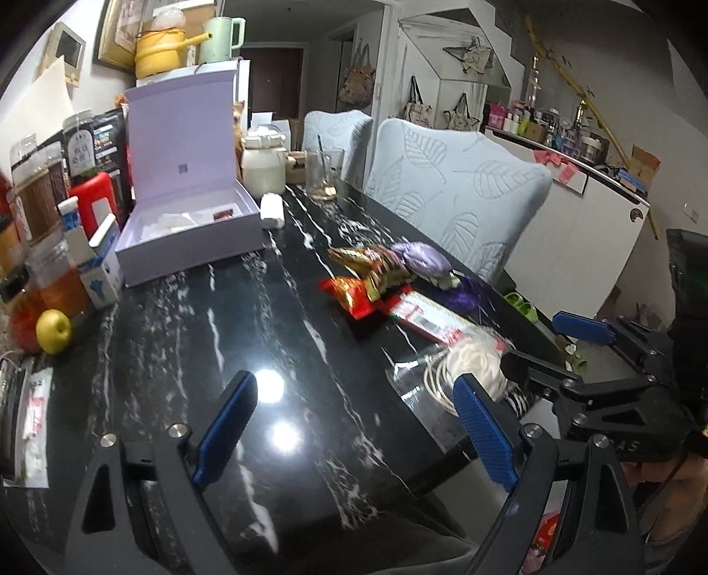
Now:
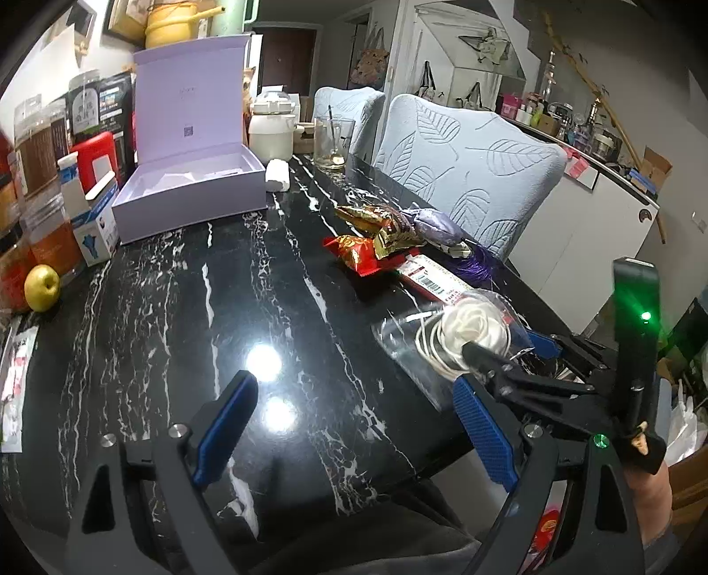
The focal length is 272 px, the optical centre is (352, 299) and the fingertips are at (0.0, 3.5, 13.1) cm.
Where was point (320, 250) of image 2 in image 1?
[317, 291]
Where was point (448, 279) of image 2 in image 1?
[442, 315]
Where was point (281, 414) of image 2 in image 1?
[291, 447]
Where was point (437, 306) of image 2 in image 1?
[440, 348]
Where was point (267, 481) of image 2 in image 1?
[283, 506]
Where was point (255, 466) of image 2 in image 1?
[272, 493]
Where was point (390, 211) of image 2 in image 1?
[380, 251]
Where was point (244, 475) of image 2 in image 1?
[263, 501]
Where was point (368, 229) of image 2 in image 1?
[360, 270]
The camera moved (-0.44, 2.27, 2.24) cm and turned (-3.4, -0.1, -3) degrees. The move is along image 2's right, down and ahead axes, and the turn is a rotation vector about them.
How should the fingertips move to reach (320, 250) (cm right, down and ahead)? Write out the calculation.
Same point in image 1: (317, 291)
Lens distortion: small
With the camera's turn undone = (317, 291) rotated by (3.4, 0.1, 3) degrees = (318, 273)
Disparity in y = 273 − 250 = 23 px
Pixels from centre = 273 − 299 = -26 px
Depth = (focal length × move down − pixels from centre × move ahead) / disparity = (272 × 2.27 − (-26) × 2.24) / 23 = (617.44 − (-58.24)) / 23 = 675.68 / 23 = 29.4 cm
Right of the camera = (x − centre x) × depth / focal length = (320 − 352) × 29.4 / 272 = -3.5 cm
Down from the camera = (y − centre y) × depth / focal length = (250 − 299) × 29.4 / 272 = -5.3 cm
Offset = (right, down, depth) − fingertips = (-3.5, -5.3, 29.4) − (0.0, 3.5, 13.1) = (-3.5, -8.8, 16.3) cm
Would the fingertips close on that exact spot? no
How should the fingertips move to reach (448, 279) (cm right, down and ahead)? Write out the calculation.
Same point in image 1: (442, 315)
Lens distortion: too large to triangulate
Estimated depth ≈ 26.5 cm
Right of the camera ≈ 9.7 cm
Down from the camera ≈ -2.0 cm
Offset = (right, down, depth) − fingertips = (9.7, -2.0, 26.5) − (0.0, 3.5, 13.1) = (9.7, -5.5, 13.4) cm
Would the fingertips close on that exact spot? no
